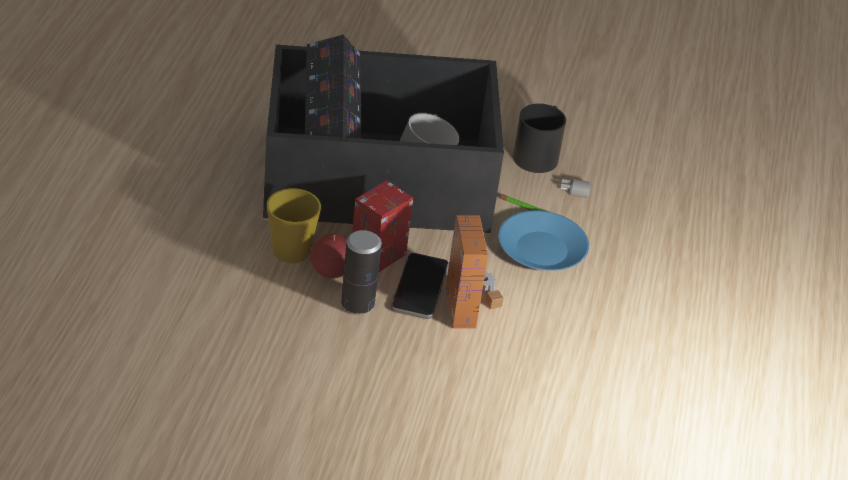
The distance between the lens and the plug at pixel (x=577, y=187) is 8.9 ft.
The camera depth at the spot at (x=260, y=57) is 9.7 ft.
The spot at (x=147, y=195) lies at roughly 8.6 ft from the camera.
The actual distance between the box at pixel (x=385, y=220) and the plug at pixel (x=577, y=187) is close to 1.4 ft.
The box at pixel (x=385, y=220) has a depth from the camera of 8.1 ft.
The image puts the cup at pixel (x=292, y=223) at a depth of 8.1 ft.
